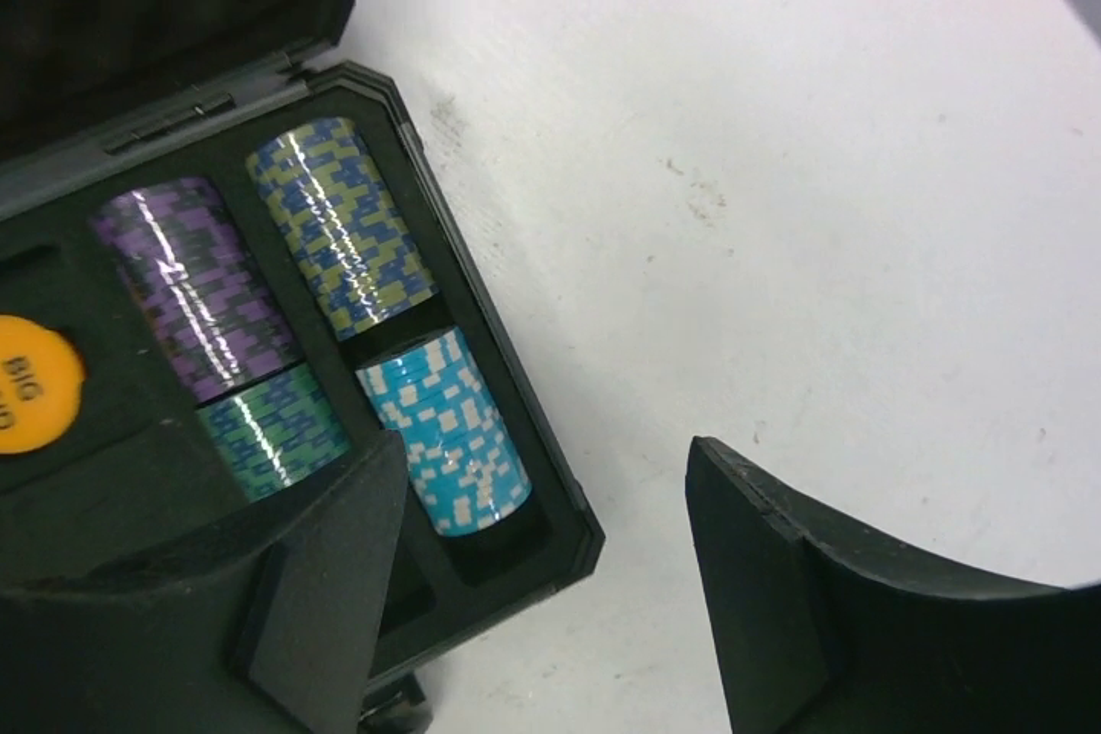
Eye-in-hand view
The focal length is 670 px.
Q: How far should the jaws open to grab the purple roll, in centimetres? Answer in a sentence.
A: The purple roll is approximately 3.7 cm in width.
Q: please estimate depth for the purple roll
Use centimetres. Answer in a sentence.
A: The estimated depth of the purple roll from the camera is 20.3 cm.
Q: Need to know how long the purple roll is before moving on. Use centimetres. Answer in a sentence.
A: The physical length of the purple roll comes to roughly 6.6 cm.
